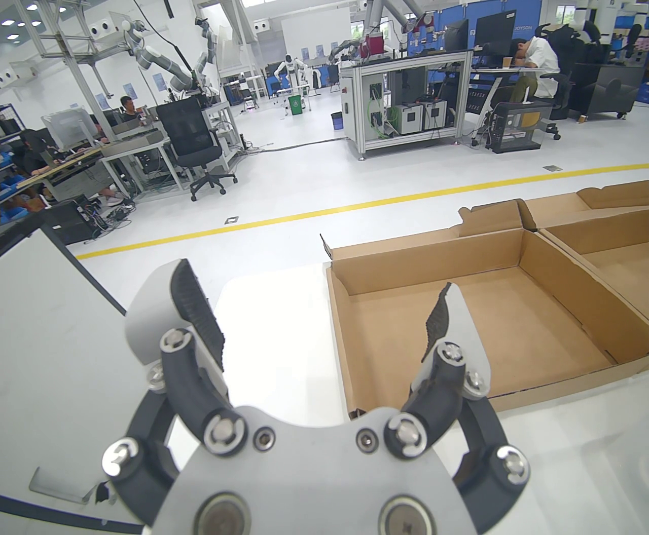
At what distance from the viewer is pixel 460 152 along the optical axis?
2.60 metres

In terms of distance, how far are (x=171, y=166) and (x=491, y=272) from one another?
3.56m

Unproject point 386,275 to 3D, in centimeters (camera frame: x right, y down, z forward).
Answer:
(11.4, 0.7, 39.3)

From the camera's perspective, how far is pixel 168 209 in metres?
2.75

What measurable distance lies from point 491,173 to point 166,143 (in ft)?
11.42

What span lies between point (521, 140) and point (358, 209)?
2.09m

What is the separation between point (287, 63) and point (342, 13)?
4.804 ft

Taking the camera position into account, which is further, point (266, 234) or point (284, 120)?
point (284, 120)

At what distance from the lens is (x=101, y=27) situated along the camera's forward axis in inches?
105.83

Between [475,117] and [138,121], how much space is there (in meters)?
4.45

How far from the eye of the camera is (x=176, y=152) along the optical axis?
8.962ft

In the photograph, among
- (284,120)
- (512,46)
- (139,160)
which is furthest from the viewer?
(284,120)

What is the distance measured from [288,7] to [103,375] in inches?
271.98

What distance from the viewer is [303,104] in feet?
18.18

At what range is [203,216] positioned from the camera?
96.78 inches

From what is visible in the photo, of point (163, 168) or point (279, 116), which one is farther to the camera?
point (279, 116)

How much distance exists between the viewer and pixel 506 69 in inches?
84.26

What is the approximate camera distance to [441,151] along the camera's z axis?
2681mm

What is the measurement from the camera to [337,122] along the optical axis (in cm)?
397.1

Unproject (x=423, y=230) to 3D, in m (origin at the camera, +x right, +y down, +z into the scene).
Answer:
(0.749, -0.283, 1.693)

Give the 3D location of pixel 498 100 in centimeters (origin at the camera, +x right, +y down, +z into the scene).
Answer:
(198.6, -186.2, 247.5)

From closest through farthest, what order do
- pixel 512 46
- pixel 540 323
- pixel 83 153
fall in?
pixel 540 323 < pixel 512 46 < pixel 83 153

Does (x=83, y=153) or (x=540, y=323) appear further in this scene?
(x=83, y=153)
